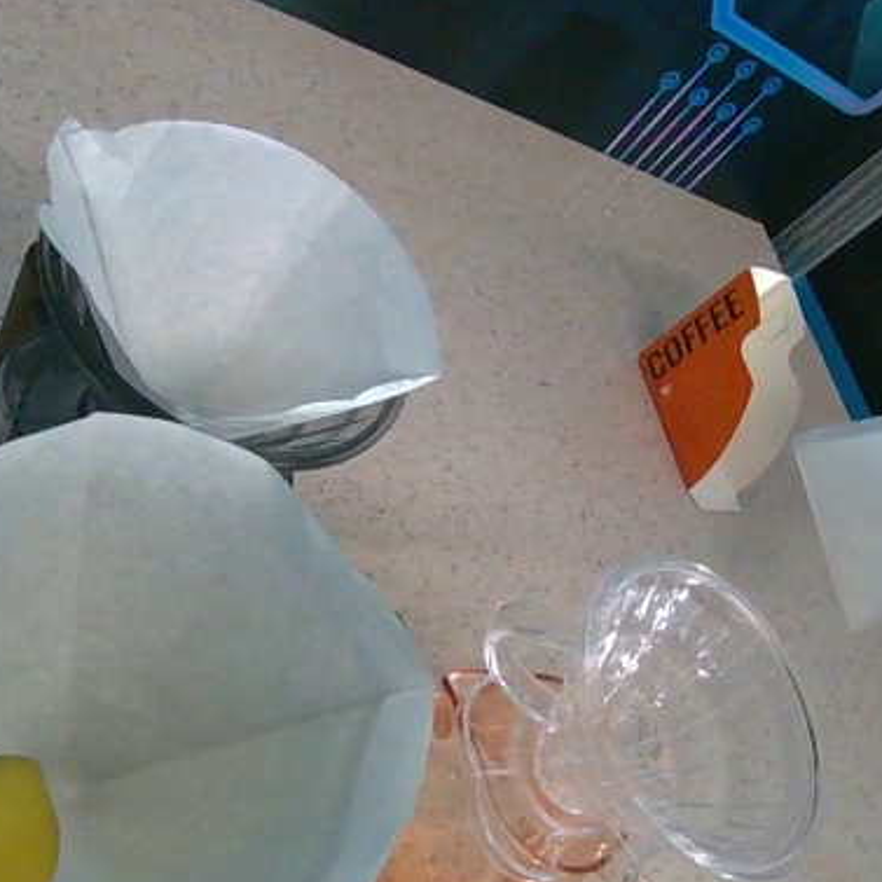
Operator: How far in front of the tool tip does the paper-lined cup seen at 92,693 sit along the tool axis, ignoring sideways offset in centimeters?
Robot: roughly 9.5 centimeters
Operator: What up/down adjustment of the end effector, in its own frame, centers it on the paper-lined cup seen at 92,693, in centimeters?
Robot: down 6.7 centimeters
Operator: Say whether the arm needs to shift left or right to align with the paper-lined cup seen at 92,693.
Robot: left
